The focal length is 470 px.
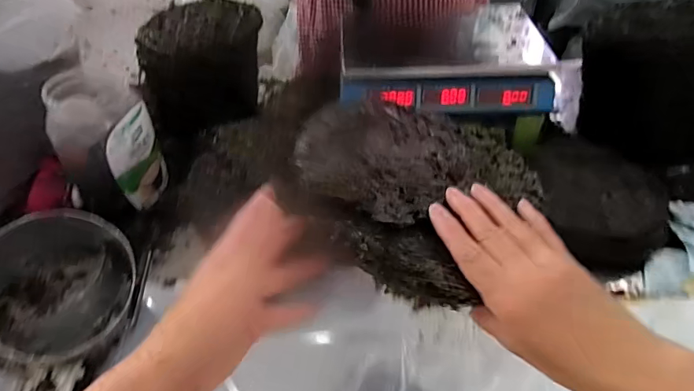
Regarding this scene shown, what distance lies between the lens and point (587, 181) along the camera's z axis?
2.388 ft

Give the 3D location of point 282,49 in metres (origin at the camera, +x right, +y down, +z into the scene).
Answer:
(-0.287, -0.647, 2.050)

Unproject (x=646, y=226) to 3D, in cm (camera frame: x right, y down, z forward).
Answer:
(41.7, 4.4, 66.0)

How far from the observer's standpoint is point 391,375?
1.970ft

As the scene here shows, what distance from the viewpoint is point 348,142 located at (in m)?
0.36

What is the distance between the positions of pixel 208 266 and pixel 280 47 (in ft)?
6.28

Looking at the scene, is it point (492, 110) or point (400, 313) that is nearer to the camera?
point (400, 313)

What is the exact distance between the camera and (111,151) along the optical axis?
2.186ft

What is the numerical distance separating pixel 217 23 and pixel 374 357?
0.63 metres

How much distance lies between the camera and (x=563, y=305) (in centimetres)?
27.1

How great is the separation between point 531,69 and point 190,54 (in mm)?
566

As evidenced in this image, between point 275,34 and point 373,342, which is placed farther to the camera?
point 275,34

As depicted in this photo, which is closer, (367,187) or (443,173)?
(367,187)

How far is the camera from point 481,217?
0.32 meters

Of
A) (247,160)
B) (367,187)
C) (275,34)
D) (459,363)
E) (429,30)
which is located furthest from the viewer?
(275,34)

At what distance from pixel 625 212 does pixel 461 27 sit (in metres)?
0.54

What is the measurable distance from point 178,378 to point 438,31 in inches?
35.67

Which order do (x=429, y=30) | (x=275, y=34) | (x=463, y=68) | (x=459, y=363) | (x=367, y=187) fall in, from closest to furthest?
(x=367, y=187) → (x=459, y=363) → (x=463, y=68) → (x=429, y=30) → (x=275, y=34)

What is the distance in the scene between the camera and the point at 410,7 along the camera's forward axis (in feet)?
3.08

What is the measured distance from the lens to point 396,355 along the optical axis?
0.61 m

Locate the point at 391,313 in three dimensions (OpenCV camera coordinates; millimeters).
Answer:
(58, 155, 616)

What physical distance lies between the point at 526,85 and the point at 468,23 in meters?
0.33

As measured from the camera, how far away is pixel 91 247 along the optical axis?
710 millimetres
